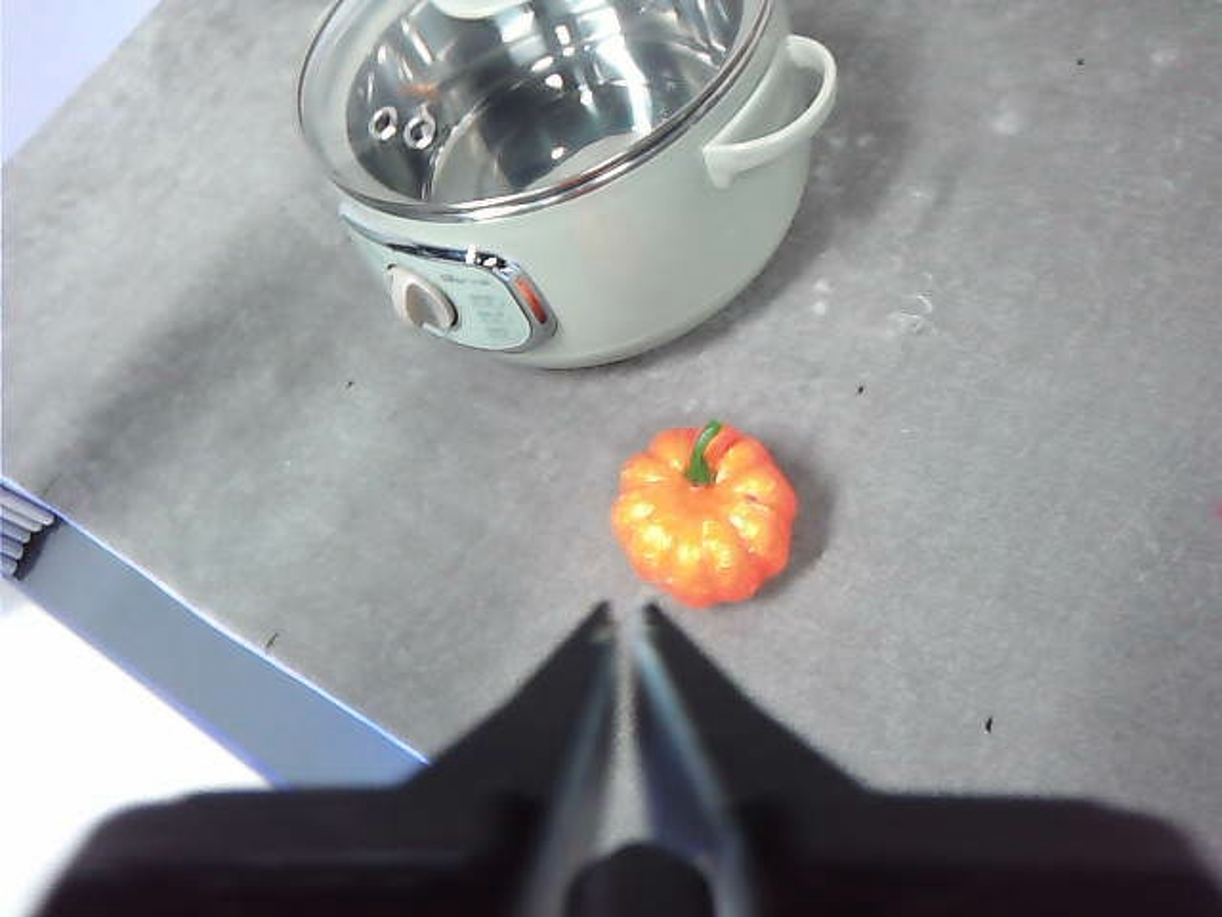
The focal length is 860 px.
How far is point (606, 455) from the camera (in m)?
0.452
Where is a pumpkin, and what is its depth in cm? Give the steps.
Location: (703, 516)
Opposite edges: (648, 447), (763, 585)
Apparent size = √((763 - 648)² + (585 - 447)²) = 180 px
Physical size ≈ 8.0 cm
Depth = focal length × physical size / apparent size = 860 × 8.0 / 180 = 38.2 cm
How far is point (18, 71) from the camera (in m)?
0.758
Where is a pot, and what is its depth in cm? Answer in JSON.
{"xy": [611, 247], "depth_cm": 38.1}
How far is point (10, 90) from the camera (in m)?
0.758
